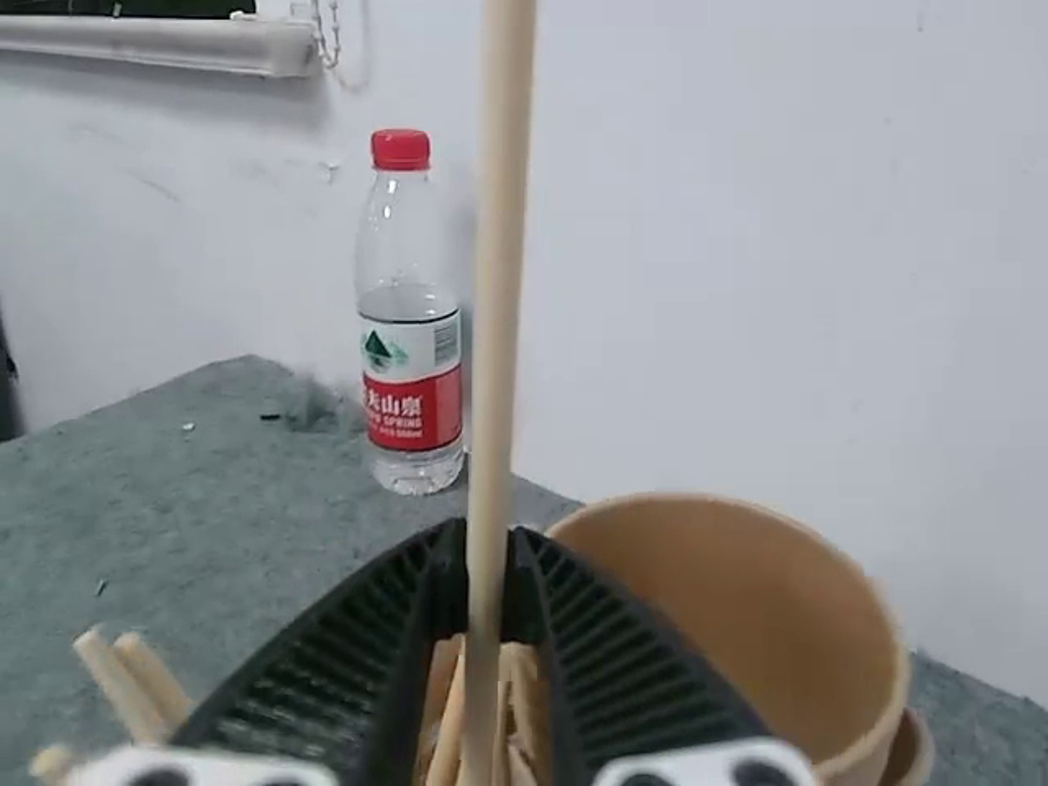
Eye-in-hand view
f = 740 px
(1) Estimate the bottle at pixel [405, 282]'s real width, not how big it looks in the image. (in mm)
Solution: 60
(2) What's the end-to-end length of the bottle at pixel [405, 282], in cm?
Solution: 22.2
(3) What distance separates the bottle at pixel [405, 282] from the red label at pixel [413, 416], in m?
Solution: 0.083
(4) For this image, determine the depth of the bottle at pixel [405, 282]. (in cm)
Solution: 43.5
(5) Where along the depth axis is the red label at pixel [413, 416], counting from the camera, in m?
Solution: 0.460
